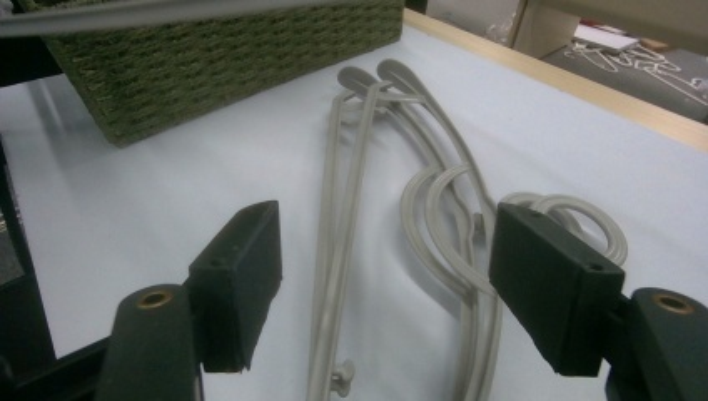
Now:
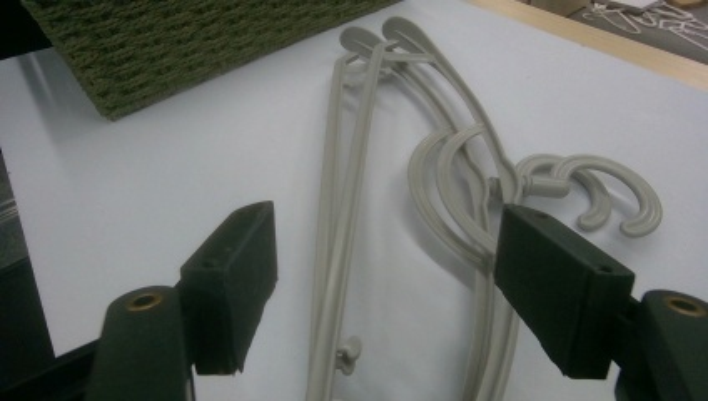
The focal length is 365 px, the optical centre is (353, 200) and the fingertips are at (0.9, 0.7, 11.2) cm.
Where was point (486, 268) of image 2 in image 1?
[471, 299]
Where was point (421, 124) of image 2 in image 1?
[413, 161]
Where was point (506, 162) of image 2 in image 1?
[489, 199]
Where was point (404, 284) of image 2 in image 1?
[395, 312]
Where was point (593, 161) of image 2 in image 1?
[569, 201]
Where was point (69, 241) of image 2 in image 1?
[73, 257]
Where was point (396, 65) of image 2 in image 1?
[390, 105]
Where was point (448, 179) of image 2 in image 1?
[436, 214]
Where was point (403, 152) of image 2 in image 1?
[395, 187]
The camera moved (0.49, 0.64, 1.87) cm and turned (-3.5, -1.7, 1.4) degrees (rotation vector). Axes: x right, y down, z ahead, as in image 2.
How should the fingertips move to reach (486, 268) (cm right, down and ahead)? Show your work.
In image 1: (471, 299)
Lens distortion: small
Corrected for the turn = (471, 299) rotated by (3.5, 1.7, -1.4) degrees = (483, 273)
Shift in y = 273 - 268 = 5 px, too small to triangulate
Estimated depth: about 20.2 cm
Right of the camera = (x - centre x) * depth / focal length = (486 - 353) * 20.2 / 365 = 7.4 cm
Down from the camera = (y - centre y) * depth / focal length = (268 - 200) * 20.2 / 365 = 3.8 cm
From the fingertips = (right, down, depth) - fingertips = (7.4, 3.8, 20.2) - (0.9, 0.7, 11.2) = (6.5, 3.1, 9.0) cm
Between the fingers? no
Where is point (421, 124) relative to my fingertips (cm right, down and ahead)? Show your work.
In image 1: (413, 161)
Lens distortion: small, but the point shifts too little to triangulate reliably
Estimated depth: about 29.9 cm
Right of the camera = (x - centre x) * depth / focal length = (421 - 353) * 29.9 / 365 = 5.6 cm
Down from the camera = (y - centre y) * depth / focal length = (124 - 200) * 29.9 / 365 = -6.2 cm
From the fingertips = (right, down, depth) - fingertips = (5.6, -6.2, 29.9) - (0.9, 0.7, 11.2) = (4.7, -6.9, 18.7) cm
Between the fingers? no
